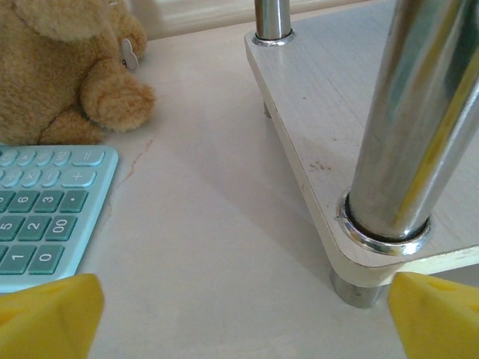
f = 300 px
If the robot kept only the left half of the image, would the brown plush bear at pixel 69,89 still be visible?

yes

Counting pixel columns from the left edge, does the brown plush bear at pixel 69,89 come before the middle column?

yes

